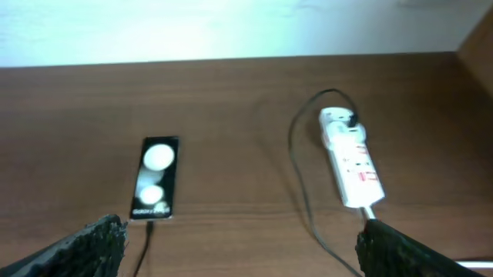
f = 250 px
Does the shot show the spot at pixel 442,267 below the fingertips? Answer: Yes.
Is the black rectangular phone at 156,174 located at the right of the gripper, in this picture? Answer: No
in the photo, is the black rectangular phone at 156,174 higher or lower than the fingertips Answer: In the photo, the black rectangular phone at 156,174 appears higher than the fingertips.
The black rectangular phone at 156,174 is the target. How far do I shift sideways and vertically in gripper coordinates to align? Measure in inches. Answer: The gripper should go 6.4 inches to the left and 7.0 inches down.
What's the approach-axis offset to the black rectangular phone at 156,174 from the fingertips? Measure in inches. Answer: Close to 12.3 inches.
